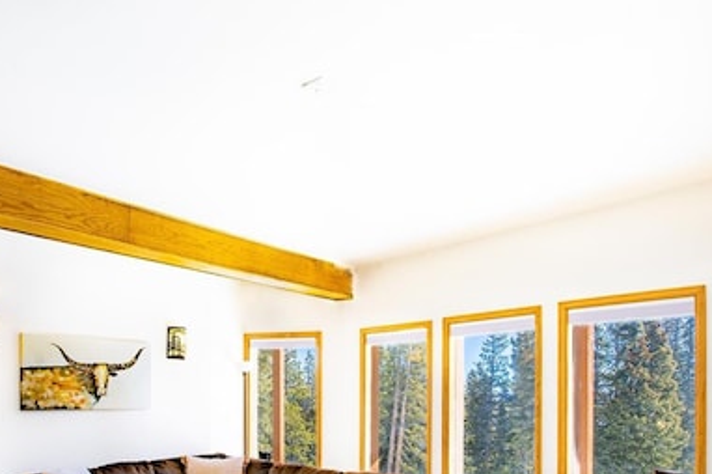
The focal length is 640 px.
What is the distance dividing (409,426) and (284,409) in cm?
166

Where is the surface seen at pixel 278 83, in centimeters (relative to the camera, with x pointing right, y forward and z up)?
(-32, 264, 61)

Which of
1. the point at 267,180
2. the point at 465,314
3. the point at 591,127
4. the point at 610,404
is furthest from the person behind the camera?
the point at 465,314

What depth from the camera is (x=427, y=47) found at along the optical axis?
7.92 ft

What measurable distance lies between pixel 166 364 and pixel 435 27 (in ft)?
15.5

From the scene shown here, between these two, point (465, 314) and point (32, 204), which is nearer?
point (32, 204)

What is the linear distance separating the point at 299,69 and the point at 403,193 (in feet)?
5.56

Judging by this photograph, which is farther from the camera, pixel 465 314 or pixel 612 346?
pixel 465 314

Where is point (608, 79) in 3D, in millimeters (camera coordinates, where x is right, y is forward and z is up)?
(1000, 2709, 618)

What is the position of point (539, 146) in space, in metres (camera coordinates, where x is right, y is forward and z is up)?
(0.93, 3.41, 0.45)

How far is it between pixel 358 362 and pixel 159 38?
425 centimetres

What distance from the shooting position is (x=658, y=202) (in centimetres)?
438

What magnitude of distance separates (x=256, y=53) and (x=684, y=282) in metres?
3.18

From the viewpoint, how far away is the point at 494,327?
16.9ft

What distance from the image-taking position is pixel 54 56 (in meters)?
2.36

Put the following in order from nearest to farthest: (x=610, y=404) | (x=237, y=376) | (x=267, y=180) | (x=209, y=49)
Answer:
(x=209, y=49) < (x=267, y=180) < (x=610, y=404) < (x=237, y=376)

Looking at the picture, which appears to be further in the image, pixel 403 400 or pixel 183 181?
pixel 403 400

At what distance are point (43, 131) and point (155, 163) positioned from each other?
0.60m

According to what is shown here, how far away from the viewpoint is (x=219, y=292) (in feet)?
22.1

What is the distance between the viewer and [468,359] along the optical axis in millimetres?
5343

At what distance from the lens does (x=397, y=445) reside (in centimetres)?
566

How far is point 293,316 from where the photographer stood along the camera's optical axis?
262 inches

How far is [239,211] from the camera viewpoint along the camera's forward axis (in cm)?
434
